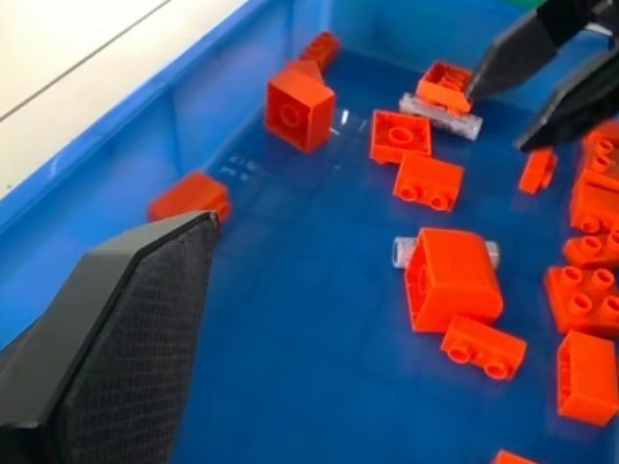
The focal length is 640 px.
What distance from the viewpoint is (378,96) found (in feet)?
1.179

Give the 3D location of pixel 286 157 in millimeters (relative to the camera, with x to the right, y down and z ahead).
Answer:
(-11, -37, 315)

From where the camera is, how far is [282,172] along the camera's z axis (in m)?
0.308

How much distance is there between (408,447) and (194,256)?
15.4 cm

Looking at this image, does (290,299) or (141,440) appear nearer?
(141,440)

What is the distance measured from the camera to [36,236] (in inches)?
8.35

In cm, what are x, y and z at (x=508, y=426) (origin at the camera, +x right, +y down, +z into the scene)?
(7.2, 7.0, 22.8)

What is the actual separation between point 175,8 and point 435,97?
0.188 meters

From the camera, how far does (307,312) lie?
0.839 feet

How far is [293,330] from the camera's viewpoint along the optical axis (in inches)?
9.83

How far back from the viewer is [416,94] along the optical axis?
1.107 feet

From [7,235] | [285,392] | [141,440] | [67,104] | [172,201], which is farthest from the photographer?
[67,104]

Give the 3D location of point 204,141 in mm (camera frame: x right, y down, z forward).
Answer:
(-47, -41, 293)

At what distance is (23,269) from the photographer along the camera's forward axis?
0.212 metres

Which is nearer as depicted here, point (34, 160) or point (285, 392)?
point (285, 392)

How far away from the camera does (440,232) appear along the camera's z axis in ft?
0.833

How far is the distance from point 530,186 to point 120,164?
0.195 metres

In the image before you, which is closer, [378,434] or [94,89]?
[378,434]

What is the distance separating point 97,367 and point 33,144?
0.273m

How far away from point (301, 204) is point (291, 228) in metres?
0.016

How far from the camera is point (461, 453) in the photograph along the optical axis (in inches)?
8.68

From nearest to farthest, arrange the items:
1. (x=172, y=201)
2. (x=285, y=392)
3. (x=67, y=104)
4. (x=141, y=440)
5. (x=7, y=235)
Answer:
(x=141, y=440) → (x=7, y=235) → (x=285, y=392) → (x=172, y=201) → (x=67, y=104)

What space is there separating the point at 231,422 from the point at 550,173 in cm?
19.7
